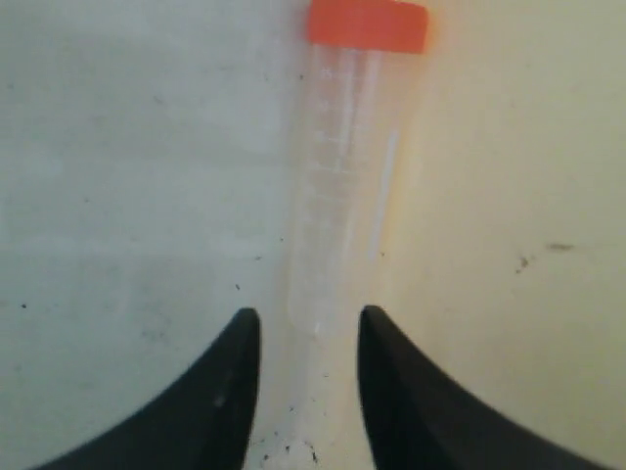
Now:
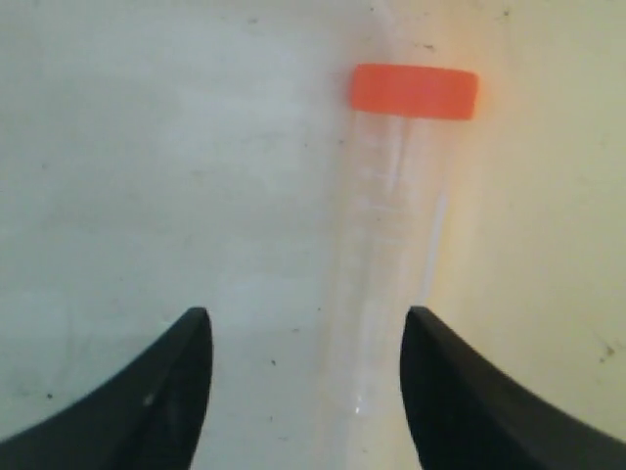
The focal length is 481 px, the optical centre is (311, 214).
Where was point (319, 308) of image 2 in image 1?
[280, 239]
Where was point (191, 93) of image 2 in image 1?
[151, 21]
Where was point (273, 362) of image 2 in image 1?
[237, 287]
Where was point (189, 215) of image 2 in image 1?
[152, 142]
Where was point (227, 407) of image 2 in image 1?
[192, 327]
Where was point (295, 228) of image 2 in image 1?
[257, 160]
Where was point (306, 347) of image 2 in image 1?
[268, 274]
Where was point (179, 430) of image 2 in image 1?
on the gripper
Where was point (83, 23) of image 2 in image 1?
out of view
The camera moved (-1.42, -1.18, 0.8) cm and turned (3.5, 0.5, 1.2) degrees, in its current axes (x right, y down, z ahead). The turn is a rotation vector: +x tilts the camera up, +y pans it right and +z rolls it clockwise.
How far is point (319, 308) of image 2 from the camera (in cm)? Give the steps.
In image 1: (280, 239)
Lens distortion: small
With the camera's turn undone = (280, 239) rotated by (-3.5, -0.5, -1.2) degrees = (276, 269)
Disparity in x = 276 - 319 = -43 px
Pixels from centre = 276 - 311 = -35 px
Depth = (focal length × move right - pixels from centre × move ahead) / disparity = (481 × (-1.42) - (-35) × 0.8) / (-43) = (-683.02 - (-28)) / (-43) = -655.02 / (-43) = 15.2 cm
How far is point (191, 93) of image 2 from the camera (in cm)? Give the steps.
In image 1: (151, 21)
Lens distortion: small
With the camera's turn undone = (151, 21) rotated by (-3.5, -0.5, -1.2) degrees = (146, 57)
Disparity in x = 146 - 191 = -45 px
Pixels from centre = 146 - 311 = -165 px
Depth = (focal length × move right - pixels from centre × move ahead) / disparity = (481 × (-1.42) - (-165) × 0.8) / (-45) = (-683.02 - (-132)) / (-45) = -551.02 / (-45) = 12.2 cm
